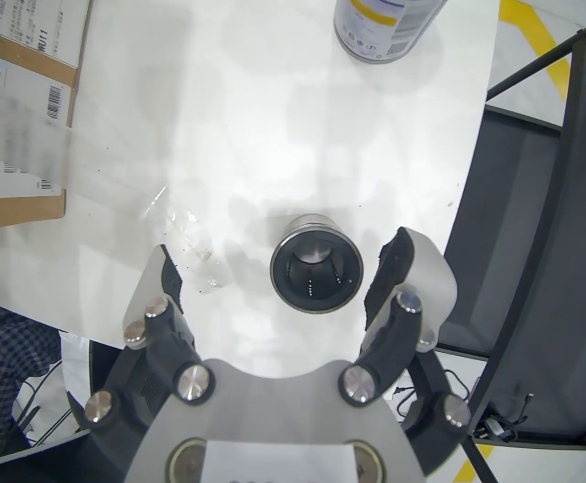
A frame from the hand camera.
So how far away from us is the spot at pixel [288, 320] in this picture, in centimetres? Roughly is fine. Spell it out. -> twenty centimetres
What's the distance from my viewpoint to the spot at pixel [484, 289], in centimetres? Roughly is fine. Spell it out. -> seventy centimetres
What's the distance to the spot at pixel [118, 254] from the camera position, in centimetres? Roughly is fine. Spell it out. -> twenty-one centimetres
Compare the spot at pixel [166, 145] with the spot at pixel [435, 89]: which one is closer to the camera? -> the spot at pixel [435, 89]
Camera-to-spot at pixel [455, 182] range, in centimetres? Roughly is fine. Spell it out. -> seventeen centimetres
